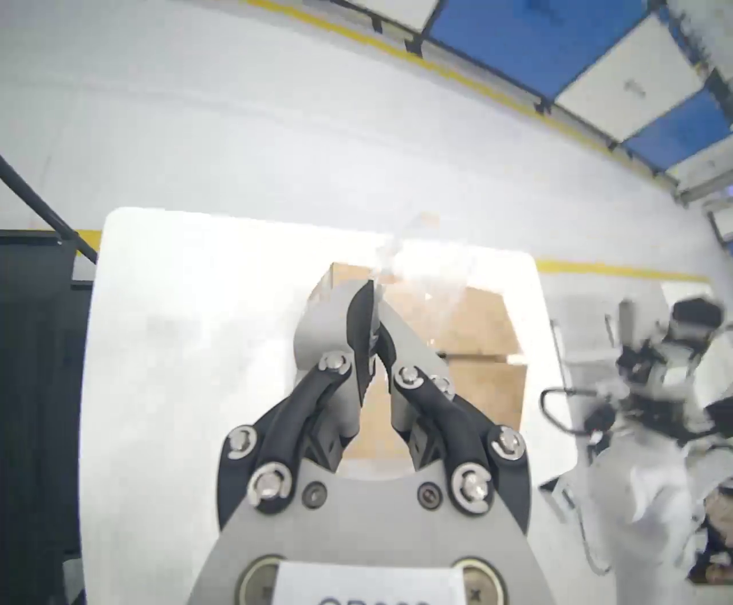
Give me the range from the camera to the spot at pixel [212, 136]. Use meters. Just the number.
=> 1.136
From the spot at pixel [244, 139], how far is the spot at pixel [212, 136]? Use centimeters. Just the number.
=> 13.0
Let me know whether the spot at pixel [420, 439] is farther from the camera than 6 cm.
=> yes
